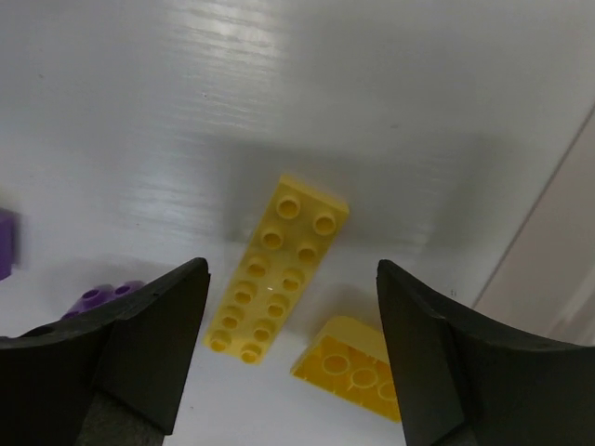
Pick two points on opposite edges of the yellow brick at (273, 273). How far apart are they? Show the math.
Real size: about 3.0 cm
Endpoints: (242, 258), (304, 288)
Size in pixels = sqrt((304 - 242)^2 + (288 - 258)^2) = 69 px
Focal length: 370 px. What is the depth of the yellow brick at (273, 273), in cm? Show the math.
Distance = focal length * real size / size in pixels = 370 * 3.0 / 69 = 16.1 cm
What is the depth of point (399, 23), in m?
0.127
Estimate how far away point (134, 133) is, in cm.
14.4
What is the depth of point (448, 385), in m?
0.073
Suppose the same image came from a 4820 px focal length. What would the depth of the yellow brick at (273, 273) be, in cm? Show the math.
Distance = focal length * real size / size in pixels = 4820 * 3.0 / 69 = 209.6 cm
